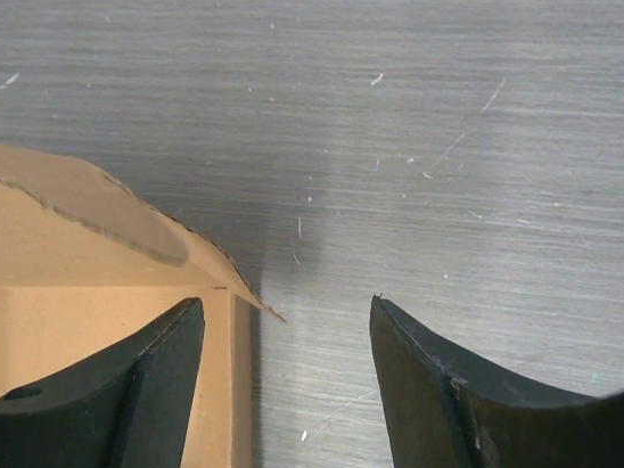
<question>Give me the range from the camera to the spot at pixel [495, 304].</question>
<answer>0.351 meters</answer>
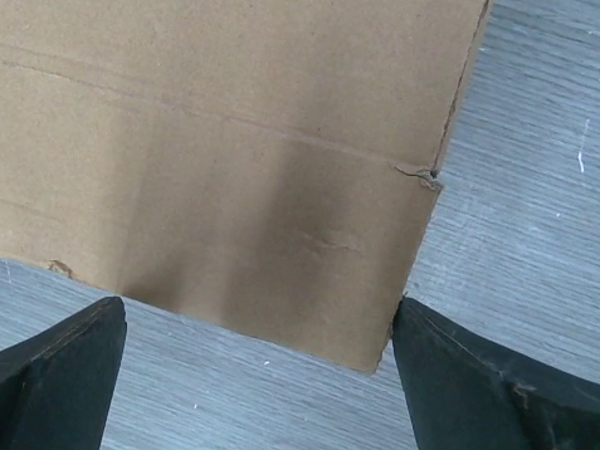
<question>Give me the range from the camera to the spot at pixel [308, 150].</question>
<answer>0.131 meters</answer>
